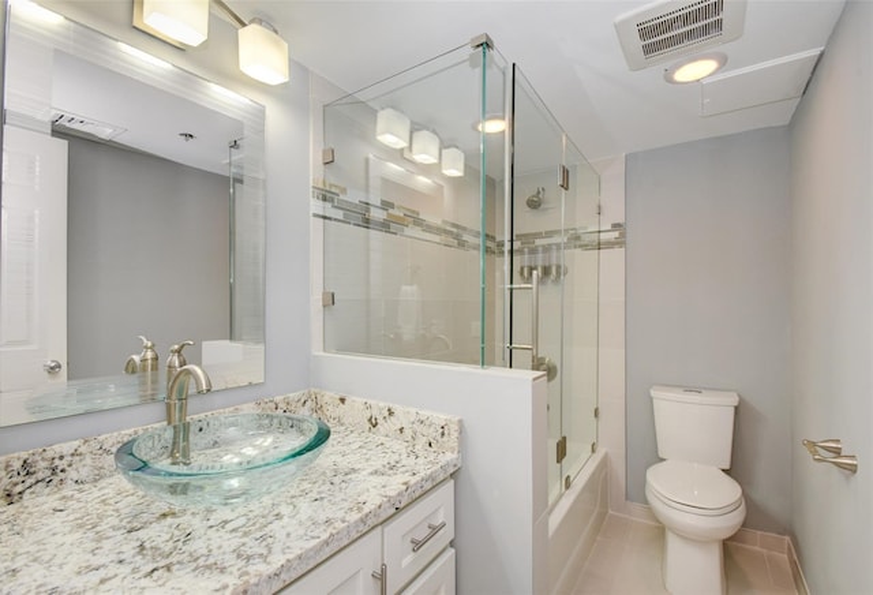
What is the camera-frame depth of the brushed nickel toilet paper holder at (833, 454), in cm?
122.9
